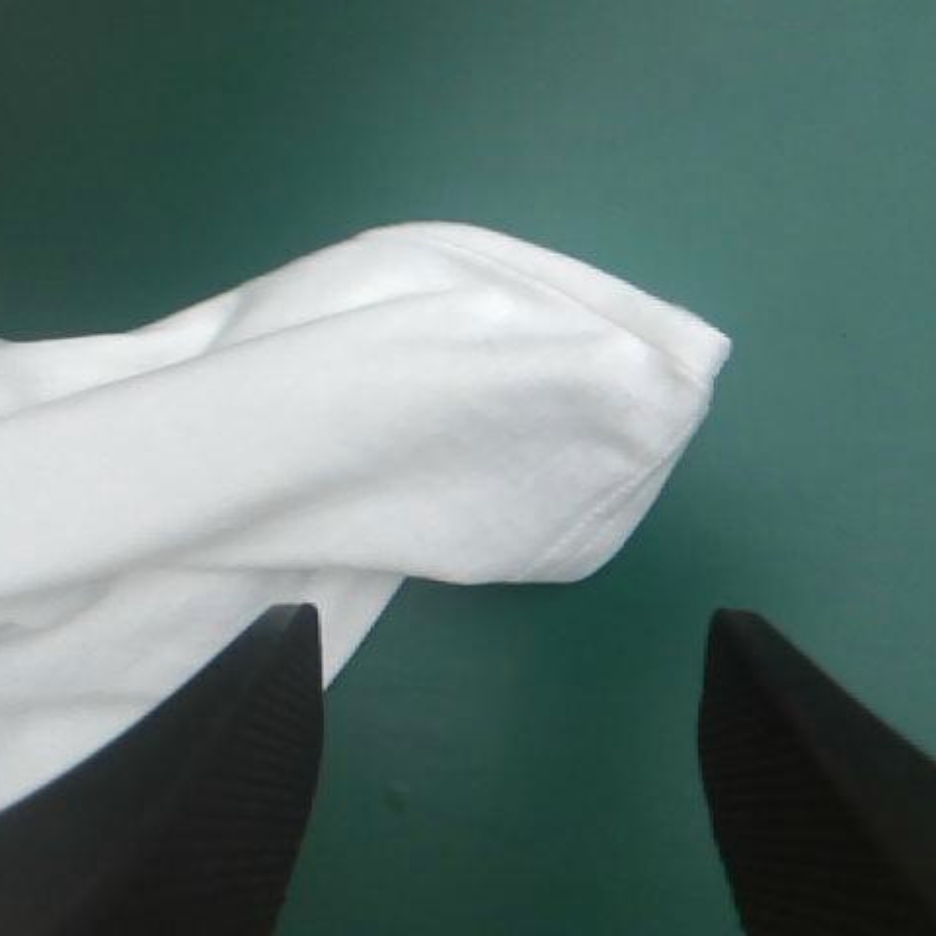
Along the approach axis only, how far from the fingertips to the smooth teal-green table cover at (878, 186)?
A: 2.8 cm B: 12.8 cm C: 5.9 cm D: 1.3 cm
B
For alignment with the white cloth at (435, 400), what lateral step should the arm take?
1.6 cm left
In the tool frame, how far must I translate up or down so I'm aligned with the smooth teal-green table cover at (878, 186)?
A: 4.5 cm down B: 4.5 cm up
B
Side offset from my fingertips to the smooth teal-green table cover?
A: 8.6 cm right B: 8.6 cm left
A
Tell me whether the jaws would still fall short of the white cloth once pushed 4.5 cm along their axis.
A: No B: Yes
B
